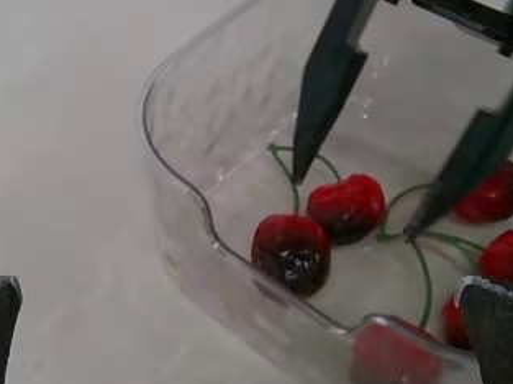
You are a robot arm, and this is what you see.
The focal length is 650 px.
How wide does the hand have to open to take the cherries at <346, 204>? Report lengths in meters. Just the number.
0.028
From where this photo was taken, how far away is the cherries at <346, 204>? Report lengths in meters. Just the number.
0.250
